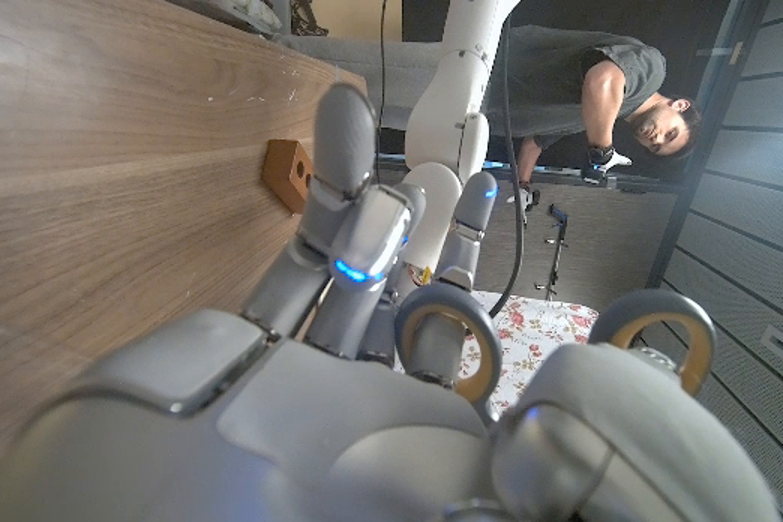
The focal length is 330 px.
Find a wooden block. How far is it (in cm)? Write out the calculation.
Pixel: (290, 171)
Edges: (280, 202), (290, 140)
Size in pixels = sqrt((290 - 280)^2 + (202 - 140)^2) = 63 px
Physical size ≈ 8.0 cm
Depth = focal length * physical size / size in pixels = 330 * 8.0 / 63 = 41.9 cm
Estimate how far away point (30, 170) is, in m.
0.20
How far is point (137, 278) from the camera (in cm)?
27.1
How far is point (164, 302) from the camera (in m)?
0.30
